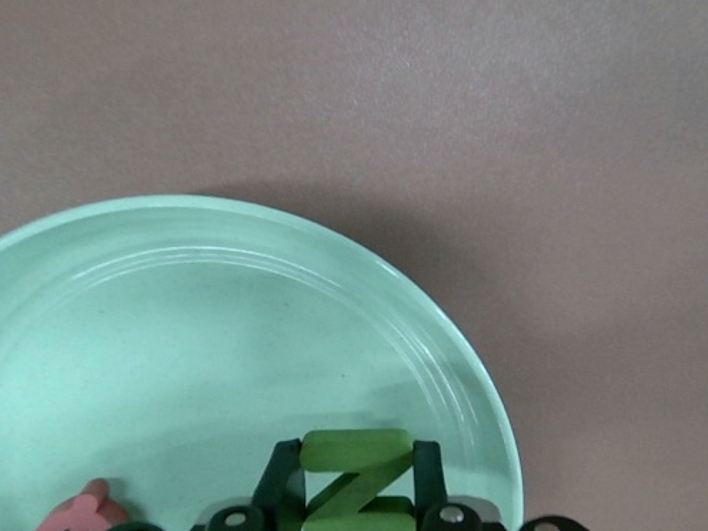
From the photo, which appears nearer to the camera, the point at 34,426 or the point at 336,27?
the point at 336,27

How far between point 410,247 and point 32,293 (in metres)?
0.116

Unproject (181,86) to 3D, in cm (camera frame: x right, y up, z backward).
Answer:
(-5.1, 5.4, -17.0)

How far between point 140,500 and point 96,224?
0.096 meters

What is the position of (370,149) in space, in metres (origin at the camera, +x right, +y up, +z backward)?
(0.005, 0.036, -0.171)

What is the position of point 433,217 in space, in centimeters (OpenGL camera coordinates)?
(2.5, 1.5, -17.4)

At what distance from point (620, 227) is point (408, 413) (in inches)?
3.58

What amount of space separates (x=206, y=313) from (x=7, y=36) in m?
0.100

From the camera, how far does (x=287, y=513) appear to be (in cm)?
13.6

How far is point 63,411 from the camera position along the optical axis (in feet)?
0.605

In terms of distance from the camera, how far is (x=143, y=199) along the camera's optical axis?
15.1 centimetres

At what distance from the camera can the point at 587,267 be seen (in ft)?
0.573

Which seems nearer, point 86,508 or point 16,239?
point 16,239

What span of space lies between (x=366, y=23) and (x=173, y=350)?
0.385 feet

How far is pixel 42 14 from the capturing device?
0.552ft

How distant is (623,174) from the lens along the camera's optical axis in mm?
169

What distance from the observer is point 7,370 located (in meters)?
0.181

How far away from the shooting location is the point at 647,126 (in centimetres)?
16.6

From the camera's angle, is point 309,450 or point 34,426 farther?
point 34,426

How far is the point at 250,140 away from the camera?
0.172 meters

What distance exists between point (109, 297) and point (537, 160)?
0.460 feet
